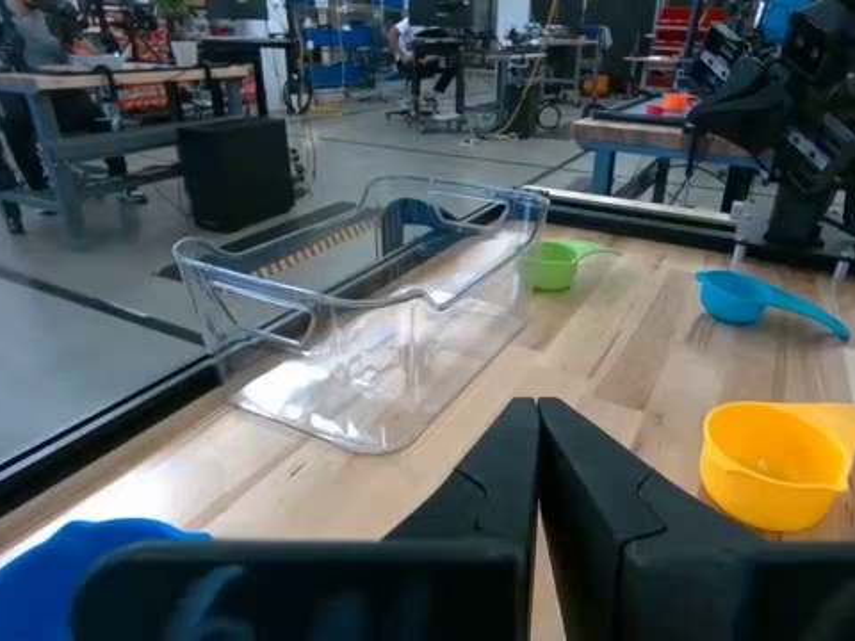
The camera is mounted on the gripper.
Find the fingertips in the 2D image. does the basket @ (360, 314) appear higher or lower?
In the 2D image, the basket @ (360, 314) appears higher than the fingertips.
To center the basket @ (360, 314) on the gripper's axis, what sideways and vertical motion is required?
Move 8.0 cm left and 4.5 cm down.
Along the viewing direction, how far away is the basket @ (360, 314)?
It's roughly 31.2 cm from the lens.
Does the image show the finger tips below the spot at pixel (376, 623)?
No.
